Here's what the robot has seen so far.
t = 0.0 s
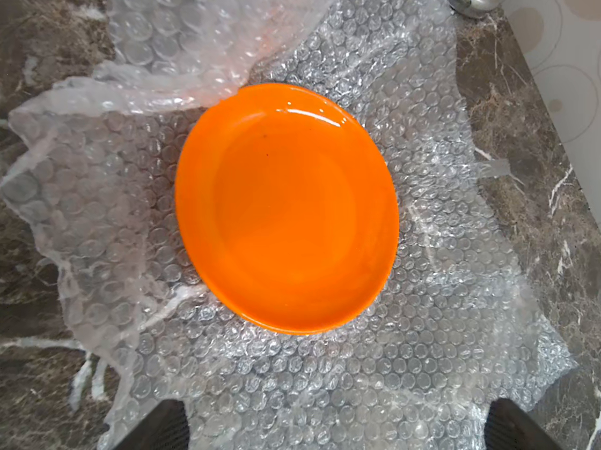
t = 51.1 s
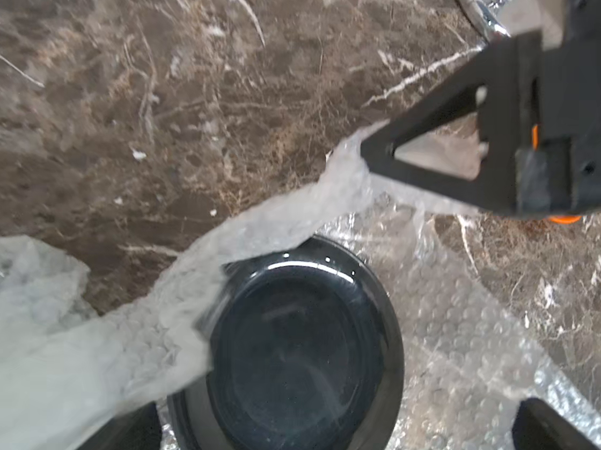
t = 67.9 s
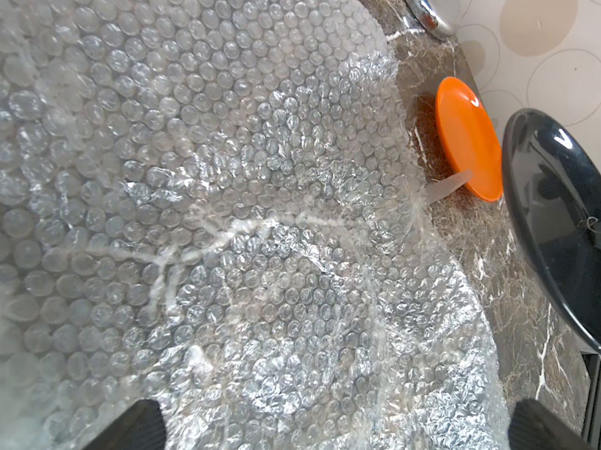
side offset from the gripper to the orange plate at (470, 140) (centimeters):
right 17.0
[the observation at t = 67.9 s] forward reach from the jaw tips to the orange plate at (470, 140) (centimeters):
37.7
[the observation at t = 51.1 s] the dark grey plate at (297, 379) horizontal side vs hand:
left
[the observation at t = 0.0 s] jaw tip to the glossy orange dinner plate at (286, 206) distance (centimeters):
15.9
